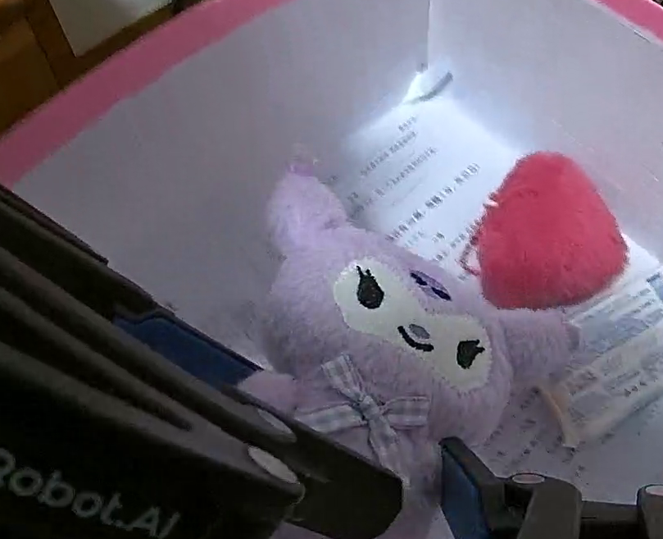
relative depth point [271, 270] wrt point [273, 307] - 102 mm
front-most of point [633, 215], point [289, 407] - point [289, 407]
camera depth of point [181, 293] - 252 mm
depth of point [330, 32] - 229 mm
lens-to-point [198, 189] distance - 236 mm
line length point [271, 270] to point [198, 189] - 46 mm
